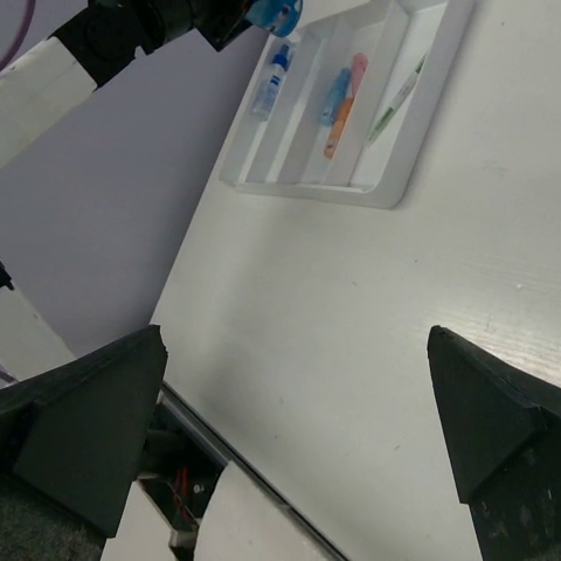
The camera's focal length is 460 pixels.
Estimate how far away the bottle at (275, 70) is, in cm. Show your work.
Real span ~ 13.2 cm
Endpoints: (258, 117), (286, 44)
Span in pixels = sqrt((286 - 258)**2 + (117 - 44)**2) = 78 px
Depth = focal length * real span / span in pixels = 460 * 13.2 / 78 = 77.8 cm
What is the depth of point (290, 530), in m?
0.458
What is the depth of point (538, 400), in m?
0.085
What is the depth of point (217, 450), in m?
0.571
